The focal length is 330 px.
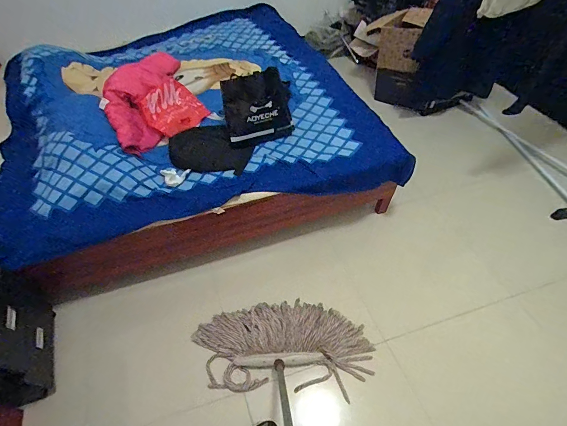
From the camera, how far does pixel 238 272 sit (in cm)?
174.7

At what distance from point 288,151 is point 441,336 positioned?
3.666ft

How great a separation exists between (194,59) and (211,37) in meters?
0.370

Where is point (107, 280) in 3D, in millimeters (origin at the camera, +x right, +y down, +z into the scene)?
(-867, 330, 1531)

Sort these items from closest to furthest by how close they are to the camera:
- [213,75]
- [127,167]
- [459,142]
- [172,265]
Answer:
[127,167]
[172,265]
[213,75]
[459,142]

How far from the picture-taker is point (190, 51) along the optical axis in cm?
238.1

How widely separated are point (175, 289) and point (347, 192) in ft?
3.343

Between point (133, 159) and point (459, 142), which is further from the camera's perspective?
point (459, 142)

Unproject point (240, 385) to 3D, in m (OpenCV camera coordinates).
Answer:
(-0.182, 0.703, 1.336)

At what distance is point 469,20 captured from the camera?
215.5 cm

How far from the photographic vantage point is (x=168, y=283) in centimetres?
168.5

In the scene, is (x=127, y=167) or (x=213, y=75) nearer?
(x=127, y=167)

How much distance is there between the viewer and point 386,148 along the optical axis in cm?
160.9

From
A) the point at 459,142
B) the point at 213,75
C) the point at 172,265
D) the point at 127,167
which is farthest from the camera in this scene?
the point at 459,142

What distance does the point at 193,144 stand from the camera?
60.17 inches

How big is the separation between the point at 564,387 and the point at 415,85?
193.7cm

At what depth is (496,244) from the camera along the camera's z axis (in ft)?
6.581

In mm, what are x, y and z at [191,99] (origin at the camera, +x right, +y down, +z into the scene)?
(-505, -613, 1747)

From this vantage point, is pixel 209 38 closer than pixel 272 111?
No

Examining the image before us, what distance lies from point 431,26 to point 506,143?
881mm

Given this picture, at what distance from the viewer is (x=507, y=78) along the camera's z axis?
2.380 metres

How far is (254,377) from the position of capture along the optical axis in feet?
4.418

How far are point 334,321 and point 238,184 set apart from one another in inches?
29.50
